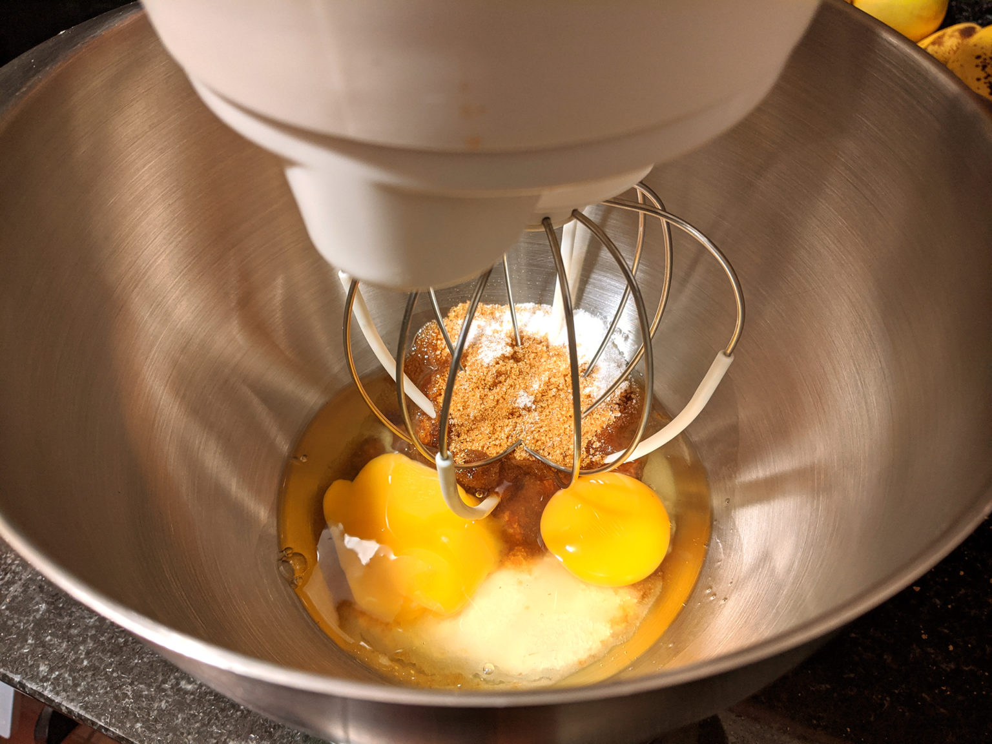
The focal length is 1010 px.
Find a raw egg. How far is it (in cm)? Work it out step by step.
Position in the image: (407, 540)
Opposite edges: (335, 481), (470, 596)
Span in the image = √((470 − 335)² + (596 − 481)²) = 177 px
Actual span ≈ 5.1 cm
Distance from the camera = focal length × actual span ÷ span in the image = 1010 × 5.1 ÷ 177 = 29.1 cm
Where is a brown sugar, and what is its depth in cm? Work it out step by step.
Position in the image: (514, 391)
Opposite edges: (413, 353), (613, 427)
Span in the image = √((613 − 413)² + (427 − 353)²) = 213 px
Actual span ≈ 6.9 cm
Distance from the camera = focal length × actual span ÷ span in the image = 1010 × 6.9 ÷ 213 = 32.7 cm
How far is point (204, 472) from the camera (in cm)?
28.0
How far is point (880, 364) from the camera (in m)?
0.257
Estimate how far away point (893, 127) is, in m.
0.254
